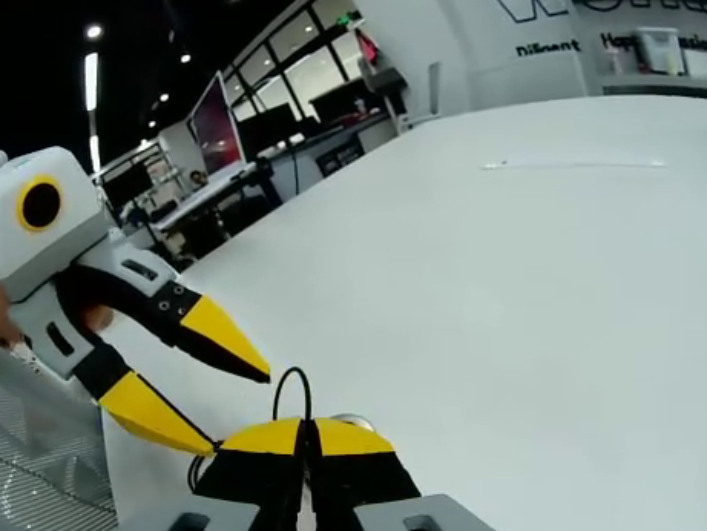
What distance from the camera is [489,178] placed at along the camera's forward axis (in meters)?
0.409

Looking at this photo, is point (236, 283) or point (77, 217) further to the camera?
point (236, 283)

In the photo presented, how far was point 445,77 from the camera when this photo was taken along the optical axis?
6.029ft

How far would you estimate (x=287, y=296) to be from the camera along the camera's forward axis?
0.333m

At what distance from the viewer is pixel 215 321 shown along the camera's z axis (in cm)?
13.5

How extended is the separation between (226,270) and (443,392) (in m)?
0.402

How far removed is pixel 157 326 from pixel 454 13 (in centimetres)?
229.2

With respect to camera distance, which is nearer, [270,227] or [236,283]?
[236,283]

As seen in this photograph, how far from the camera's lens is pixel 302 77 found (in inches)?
134.31

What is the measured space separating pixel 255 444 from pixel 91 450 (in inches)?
10.97

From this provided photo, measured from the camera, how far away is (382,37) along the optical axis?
6.552ft

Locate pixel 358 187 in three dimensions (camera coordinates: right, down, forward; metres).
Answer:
(0.011, -0.149, 0.614)

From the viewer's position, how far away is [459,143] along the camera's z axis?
0.647 meters

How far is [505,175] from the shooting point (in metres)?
0.398

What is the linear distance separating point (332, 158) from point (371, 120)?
459mm

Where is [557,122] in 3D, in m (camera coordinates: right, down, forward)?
(0.448, -0.294, 0.543)

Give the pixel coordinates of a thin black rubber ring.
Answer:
[289, 372]

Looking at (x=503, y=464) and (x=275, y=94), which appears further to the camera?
(x=275, y=94)
